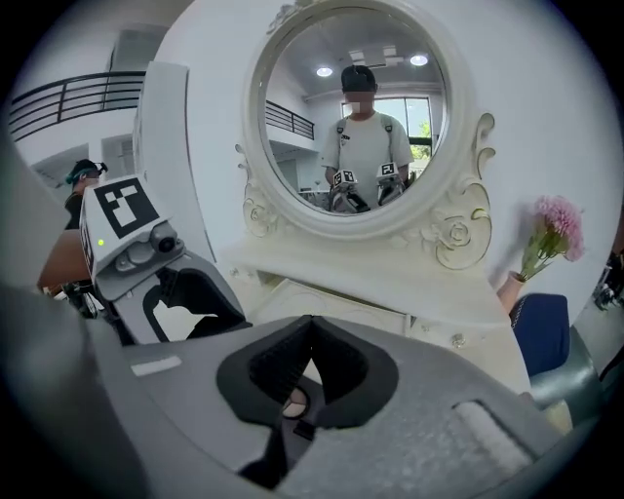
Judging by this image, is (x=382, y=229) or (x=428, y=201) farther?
(x=382, y=229)

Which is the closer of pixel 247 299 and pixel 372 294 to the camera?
pixel 372 294

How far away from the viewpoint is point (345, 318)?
0.216m

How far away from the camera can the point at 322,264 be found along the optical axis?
335mm

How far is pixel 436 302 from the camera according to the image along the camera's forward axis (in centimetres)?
19.2

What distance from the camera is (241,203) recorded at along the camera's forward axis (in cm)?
47.3

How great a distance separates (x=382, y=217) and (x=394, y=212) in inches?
0.98

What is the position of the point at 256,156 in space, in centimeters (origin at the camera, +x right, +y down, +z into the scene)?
(-15.0, -24.0, 35.5)

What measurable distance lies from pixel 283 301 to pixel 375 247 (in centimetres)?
22.4

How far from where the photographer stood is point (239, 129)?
344 mm

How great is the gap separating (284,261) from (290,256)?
0.082 ft

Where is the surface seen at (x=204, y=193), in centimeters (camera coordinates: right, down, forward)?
(-58.1, -27.3, 67.0)

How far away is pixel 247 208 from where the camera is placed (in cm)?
45.8

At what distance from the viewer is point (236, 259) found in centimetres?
39.1

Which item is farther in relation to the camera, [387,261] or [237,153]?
[237,153]

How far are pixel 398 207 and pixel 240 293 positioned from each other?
0.444m

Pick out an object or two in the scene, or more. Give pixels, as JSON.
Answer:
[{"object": "oval mirror", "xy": [347, 118]}]

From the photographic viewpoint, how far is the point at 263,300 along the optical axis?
25.3cm
